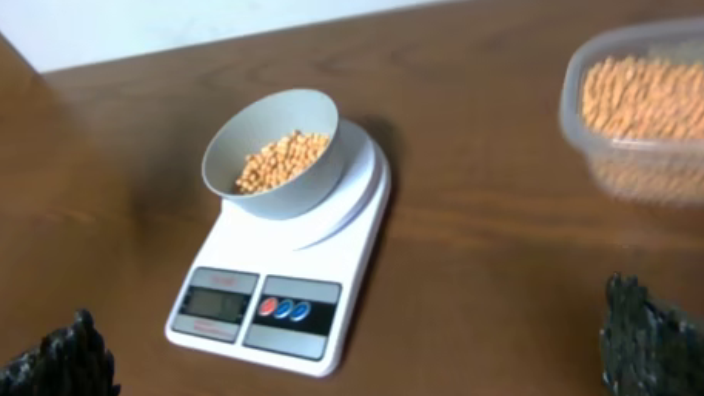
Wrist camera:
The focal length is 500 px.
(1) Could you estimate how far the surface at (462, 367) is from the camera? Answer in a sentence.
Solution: It's 31.6cm away.
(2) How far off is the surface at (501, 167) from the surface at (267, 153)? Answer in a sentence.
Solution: I'd say 19.8cm.
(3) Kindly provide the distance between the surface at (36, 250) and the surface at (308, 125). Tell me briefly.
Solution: Just about 37.0cm.
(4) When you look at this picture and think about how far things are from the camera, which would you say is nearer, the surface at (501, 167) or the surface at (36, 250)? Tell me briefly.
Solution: The surface at (501, 167).
